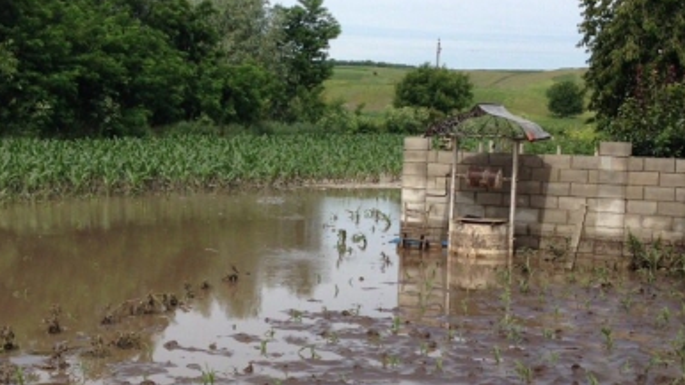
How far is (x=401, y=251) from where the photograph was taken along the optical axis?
15210mm

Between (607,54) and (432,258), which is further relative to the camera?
(607,54)

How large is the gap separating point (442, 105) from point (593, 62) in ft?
106

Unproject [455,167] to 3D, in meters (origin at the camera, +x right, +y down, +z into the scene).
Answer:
(1.63, -0.36, 14.52)

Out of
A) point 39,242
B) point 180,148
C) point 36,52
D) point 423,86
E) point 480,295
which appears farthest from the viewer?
point 423,86

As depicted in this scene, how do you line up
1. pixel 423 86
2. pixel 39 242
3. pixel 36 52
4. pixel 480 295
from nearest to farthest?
1. pixel 480 295
2. pixel 39 242
3. pixel 36 52
4. pixel 423 86

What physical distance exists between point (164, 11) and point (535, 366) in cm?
3969

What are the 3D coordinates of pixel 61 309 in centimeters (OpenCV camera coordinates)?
(-287, 119, 973)

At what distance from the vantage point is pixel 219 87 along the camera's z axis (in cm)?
4438

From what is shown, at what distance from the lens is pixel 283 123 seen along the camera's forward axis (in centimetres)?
5095

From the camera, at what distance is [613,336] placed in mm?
9510

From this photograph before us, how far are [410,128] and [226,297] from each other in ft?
138

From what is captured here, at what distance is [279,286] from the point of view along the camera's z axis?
11.8 m

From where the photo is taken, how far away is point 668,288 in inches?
490

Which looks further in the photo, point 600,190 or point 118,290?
point 600,190

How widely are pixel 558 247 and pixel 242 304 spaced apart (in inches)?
232

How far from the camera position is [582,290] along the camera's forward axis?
12.1 m

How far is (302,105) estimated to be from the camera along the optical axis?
55.5 metres

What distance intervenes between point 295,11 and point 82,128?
25.7 meters

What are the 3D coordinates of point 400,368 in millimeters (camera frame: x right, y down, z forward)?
(465, 1432, 7998)

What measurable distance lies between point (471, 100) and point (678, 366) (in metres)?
63.5

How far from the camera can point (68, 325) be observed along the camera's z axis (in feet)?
29.9

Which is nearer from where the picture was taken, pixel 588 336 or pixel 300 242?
pixel 588 336
